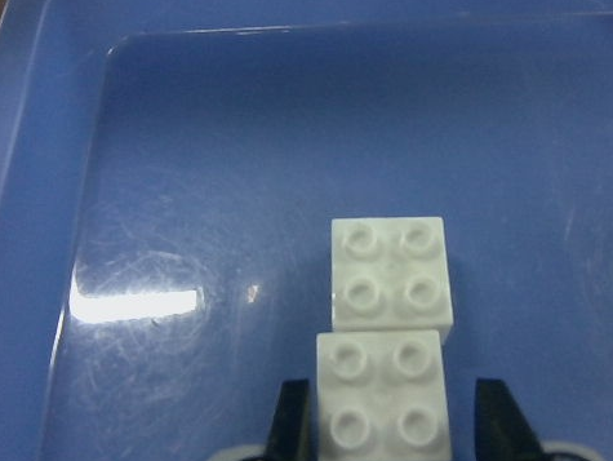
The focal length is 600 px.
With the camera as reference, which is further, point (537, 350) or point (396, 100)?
point (396, 100)

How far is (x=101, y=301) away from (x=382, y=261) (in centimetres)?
8.7

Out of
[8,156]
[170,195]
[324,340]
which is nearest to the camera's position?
[324,340]

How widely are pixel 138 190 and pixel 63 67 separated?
5.3cm

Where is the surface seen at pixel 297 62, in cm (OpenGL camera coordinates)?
(-0.3, 6.4, -22.5)

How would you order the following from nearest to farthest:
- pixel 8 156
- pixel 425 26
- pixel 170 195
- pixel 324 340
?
1. pixel 324 340
2. pixel 8 156
3. pixel 170 195
4. pixel 425 26

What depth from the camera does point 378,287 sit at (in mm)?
161

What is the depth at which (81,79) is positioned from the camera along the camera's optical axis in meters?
0.221

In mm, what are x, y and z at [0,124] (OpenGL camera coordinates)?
(-92, 32, -185)

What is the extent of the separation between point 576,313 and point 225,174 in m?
0.120

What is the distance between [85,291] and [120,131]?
6.0 cm

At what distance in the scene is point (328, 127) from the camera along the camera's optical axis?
0.211 meters

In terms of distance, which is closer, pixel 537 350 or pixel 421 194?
pixel 537 350

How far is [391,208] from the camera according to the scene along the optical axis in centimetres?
19.5

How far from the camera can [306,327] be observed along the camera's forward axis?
179 millimetres

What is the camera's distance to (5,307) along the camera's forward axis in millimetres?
171

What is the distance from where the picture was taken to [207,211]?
19.9 centimetres

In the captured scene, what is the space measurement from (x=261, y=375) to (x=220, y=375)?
0.012 m

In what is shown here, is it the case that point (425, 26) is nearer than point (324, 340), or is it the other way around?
point (324, 340)

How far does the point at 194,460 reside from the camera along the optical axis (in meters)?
0.165

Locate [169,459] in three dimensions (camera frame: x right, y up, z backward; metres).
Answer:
(-0.036, -0.061, -0.166)

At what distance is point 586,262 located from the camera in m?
0.182

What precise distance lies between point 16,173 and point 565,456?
0.163m
